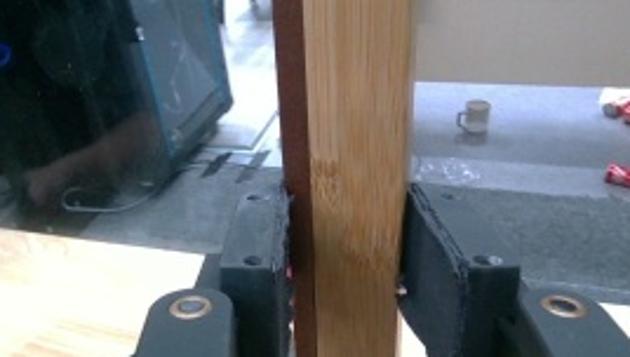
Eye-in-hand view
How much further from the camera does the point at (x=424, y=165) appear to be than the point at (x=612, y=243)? 41cm
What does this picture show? It shows a close-up of a dark two-jaw gripper around an upright wood-grained piece, with a grey surface and a few objects in the background.
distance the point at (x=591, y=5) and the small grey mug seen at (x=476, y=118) 63cm
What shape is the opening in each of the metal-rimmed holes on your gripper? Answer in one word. Round
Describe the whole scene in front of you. My two dark gripper jaws are on either side of an upright piece with a light wood-grain face and a reddish-brown side. Behind it are a grey surface with a mug and some red items at the right edge, and a large dark, glossy object on the left. A pale wooden surface shows at the lower left.
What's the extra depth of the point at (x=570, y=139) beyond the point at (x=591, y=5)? 49cm
